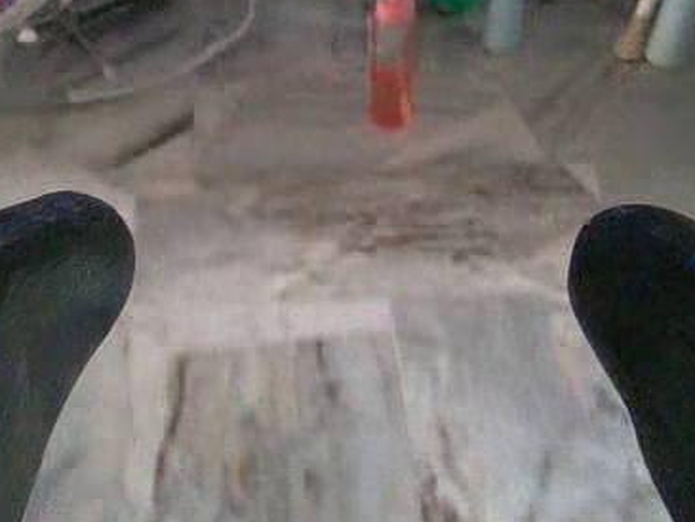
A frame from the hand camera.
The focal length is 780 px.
Checking: how far is the point at (332, 292) from my camera right now?
=> 112.9 cm
Locate the red bottle and estimate the distance from the camera (centimeters).
=> (395, 60), 133.4 cm
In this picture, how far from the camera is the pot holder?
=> I don't see the pot holder anywhere in the frame.
